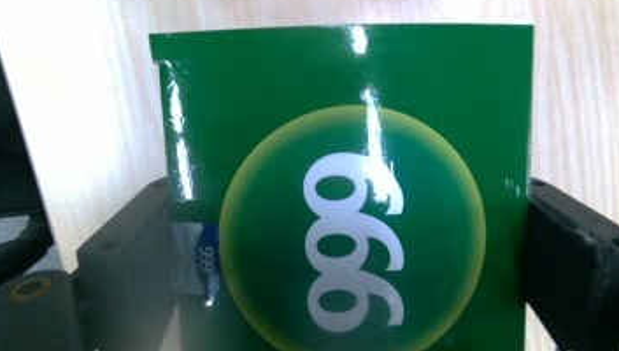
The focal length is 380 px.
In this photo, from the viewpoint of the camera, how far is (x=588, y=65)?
20.1cm

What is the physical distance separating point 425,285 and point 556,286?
2.4cm

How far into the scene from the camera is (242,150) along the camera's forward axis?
0.253 feet

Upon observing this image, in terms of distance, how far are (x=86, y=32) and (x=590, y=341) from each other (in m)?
0.235

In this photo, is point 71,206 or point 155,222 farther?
point 71,206

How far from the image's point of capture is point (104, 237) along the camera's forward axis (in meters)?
0.068

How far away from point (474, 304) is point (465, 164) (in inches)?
1.20

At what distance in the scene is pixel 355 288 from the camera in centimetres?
7.9

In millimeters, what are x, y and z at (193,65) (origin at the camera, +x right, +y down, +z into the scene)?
(-23, -22, 75)

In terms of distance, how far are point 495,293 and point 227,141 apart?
65 millimetres

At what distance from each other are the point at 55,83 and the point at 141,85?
0.047 metres

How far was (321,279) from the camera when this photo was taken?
0.260ft

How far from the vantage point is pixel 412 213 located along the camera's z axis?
7.7cm

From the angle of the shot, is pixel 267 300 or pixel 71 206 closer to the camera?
pixel 267 300

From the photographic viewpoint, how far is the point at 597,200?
21.7 centimetres

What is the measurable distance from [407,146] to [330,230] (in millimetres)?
23

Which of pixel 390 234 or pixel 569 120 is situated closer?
pixel 390 234

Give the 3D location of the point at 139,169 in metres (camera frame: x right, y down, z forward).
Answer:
(-0.094, -0.003, 0.210)

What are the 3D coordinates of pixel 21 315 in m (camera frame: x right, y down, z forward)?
(-0.043, 0.021, 0.056)

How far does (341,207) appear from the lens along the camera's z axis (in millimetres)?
77

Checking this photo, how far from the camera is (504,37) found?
7.3 cm
